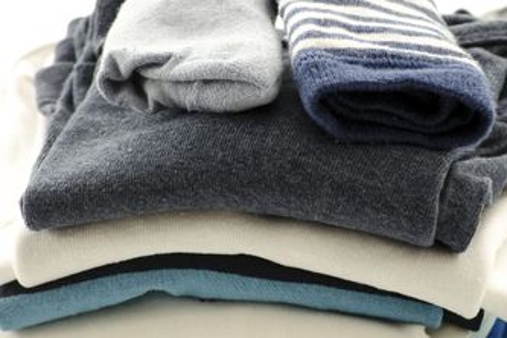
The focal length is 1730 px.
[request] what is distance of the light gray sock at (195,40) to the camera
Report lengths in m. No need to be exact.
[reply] 0.58 m.
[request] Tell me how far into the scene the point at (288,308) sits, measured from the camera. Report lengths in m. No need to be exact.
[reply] 0.57 m.
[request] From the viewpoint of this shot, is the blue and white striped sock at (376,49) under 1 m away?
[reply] Yes.
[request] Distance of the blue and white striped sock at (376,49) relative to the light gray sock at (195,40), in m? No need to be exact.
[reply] 0.07 m.
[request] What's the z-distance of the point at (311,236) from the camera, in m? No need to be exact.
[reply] 0.55 m.
